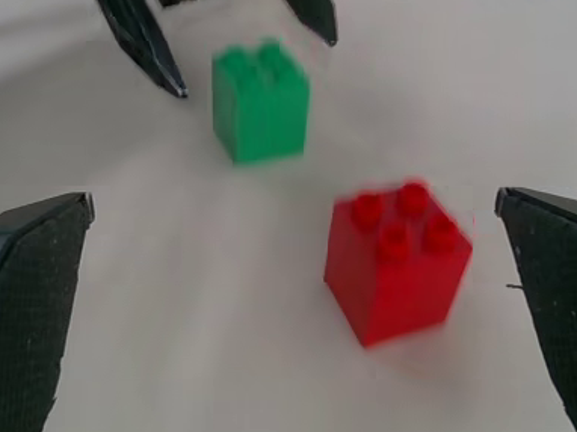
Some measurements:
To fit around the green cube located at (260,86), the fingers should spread 4.0 centimetres.
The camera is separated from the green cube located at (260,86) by 22.9 centimetres.
